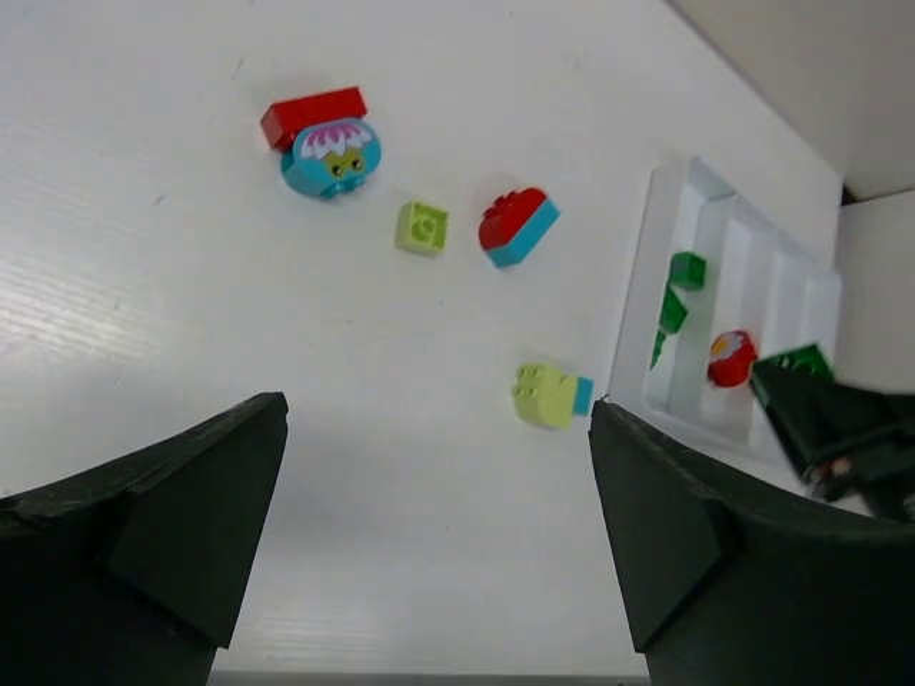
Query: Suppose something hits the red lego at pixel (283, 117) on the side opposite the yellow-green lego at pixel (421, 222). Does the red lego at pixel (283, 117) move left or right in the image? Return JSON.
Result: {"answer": "right"}
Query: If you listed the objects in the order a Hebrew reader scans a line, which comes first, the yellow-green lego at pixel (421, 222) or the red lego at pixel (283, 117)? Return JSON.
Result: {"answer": "the yellow-green lego"}
